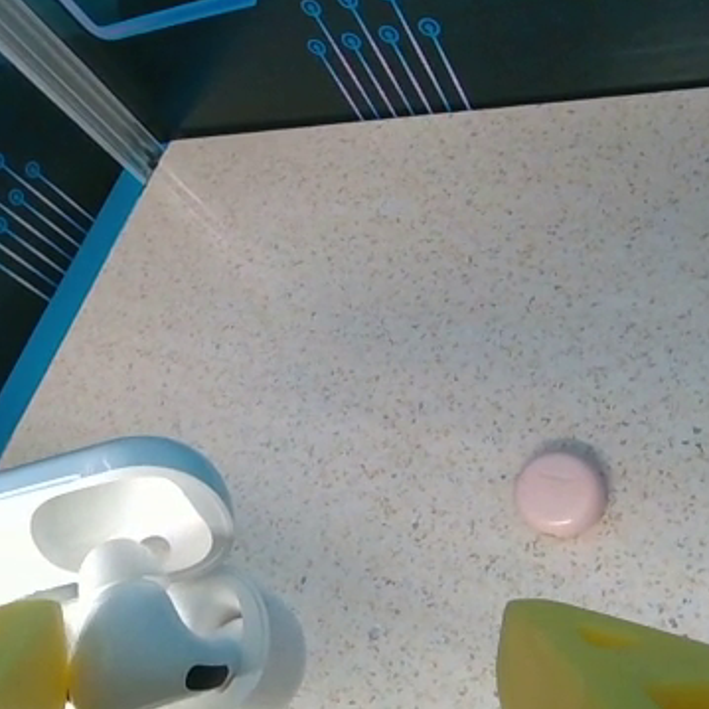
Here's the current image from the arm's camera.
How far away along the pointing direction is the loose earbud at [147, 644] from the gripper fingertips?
0.5 centimeters along the approach axis.
